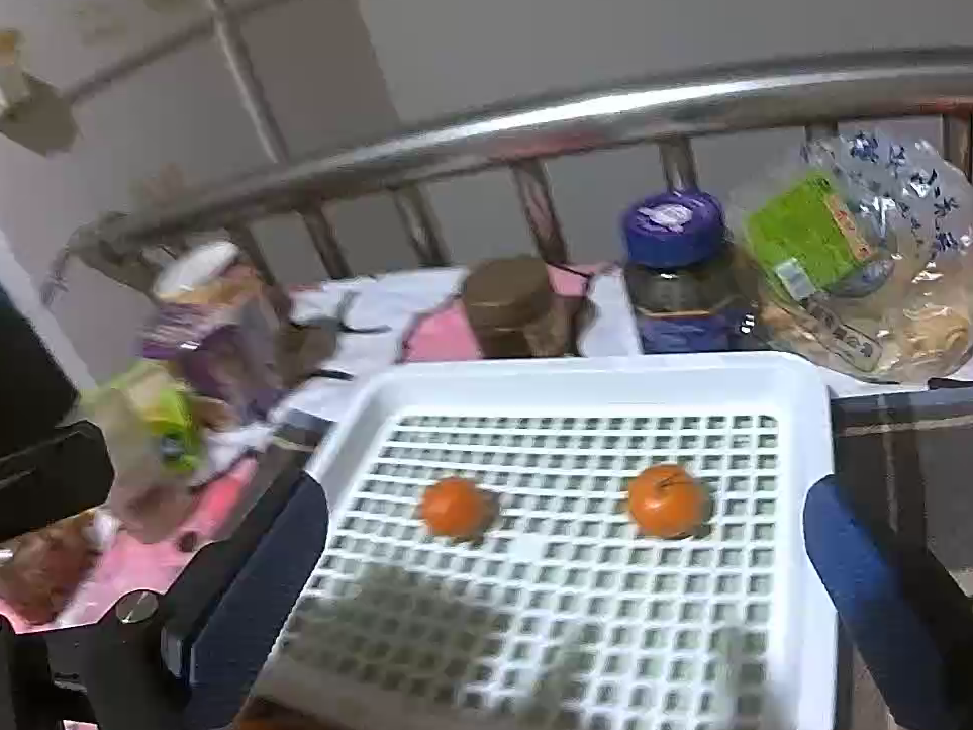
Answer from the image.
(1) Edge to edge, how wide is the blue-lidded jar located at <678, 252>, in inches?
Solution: Just about 2.6 inches.
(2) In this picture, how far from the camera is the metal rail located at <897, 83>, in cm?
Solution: Approximately 43.6 centimetres.
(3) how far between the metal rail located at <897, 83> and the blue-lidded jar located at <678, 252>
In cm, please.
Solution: Estimated: 27.5 centimetres.
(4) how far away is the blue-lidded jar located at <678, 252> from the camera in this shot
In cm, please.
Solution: Somewhere near 35.0 centimetres.
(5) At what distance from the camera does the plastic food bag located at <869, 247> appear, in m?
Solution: Somewhere near 0.333 metres.
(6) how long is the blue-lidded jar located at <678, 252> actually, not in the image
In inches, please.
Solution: I'd guess 4.0 inches.
